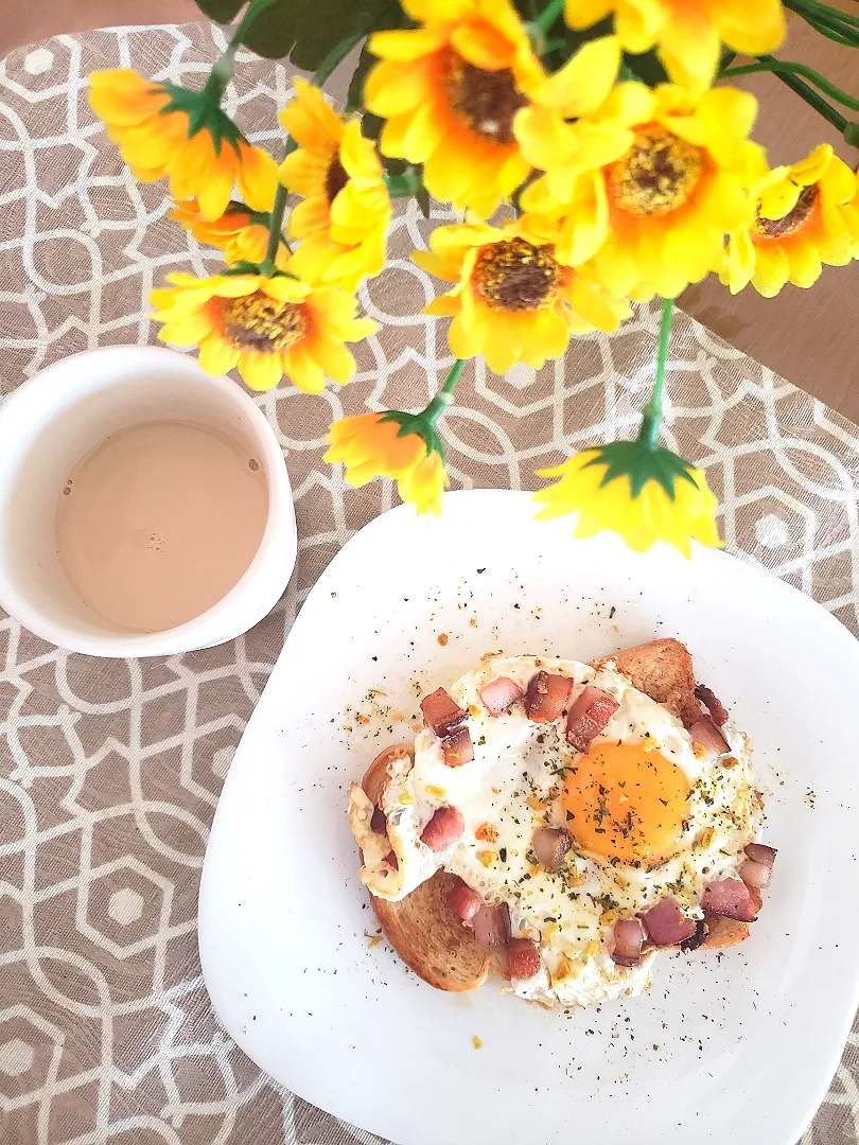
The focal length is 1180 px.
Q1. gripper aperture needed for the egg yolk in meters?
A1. 0.038

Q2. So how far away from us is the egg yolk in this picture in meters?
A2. 0.371

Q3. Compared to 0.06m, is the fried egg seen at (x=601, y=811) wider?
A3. Yes.

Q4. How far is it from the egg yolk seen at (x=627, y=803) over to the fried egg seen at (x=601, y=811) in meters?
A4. 0.008

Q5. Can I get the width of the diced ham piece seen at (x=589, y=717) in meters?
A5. 0.012

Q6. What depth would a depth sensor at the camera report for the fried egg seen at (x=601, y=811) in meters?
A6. 0.372

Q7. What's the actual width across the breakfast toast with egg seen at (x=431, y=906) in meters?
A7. 0.117

